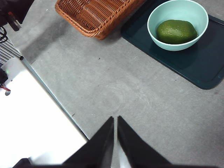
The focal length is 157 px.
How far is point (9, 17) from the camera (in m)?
0.386
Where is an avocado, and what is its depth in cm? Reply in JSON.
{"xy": [175, 31], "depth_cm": 32.7}
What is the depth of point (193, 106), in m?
0.318
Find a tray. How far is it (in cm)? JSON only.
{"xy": [196, 63], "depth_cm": 34.5}
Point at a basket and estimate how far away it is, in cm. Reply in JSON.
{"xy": [95, 14], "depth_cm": 46.7}
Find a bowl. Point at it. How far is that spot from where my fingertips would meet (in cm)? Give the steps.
Where the fingertips would meet: at (115, 121), depth: about 12.3 cm
Bowl: at (157, 18), depth: about 36.4 cm
Ahead = object depth - fingertip depth = 36.4 - 12.3 = 24.1 cm
Right of the fingertips: about 9.7 cm
Down from the fingertips: about -18.0 cm
Straight-line distance = sqrt(ahead^2 + right^2 + down^2) = sqrt(24.1^2 + 9.7^2 + (-18.0)^2) = 31.6 cm
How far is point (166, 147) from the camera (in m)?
0.304
